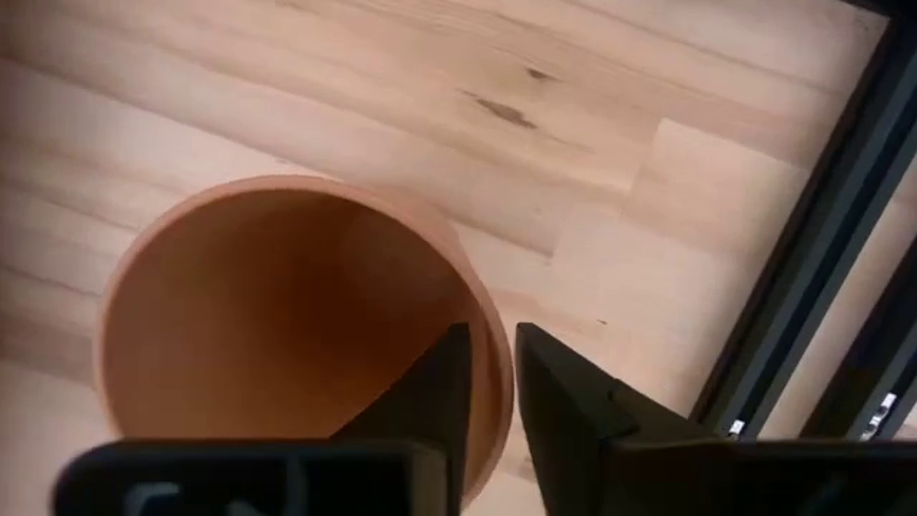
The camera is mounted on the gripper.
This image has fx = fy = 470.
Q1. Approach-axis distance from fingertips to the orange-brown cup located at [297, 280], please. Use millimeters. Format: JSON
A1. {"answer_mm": 64}

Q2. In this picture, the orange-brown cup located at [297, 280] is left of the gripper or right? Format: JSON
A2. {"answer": "left"}

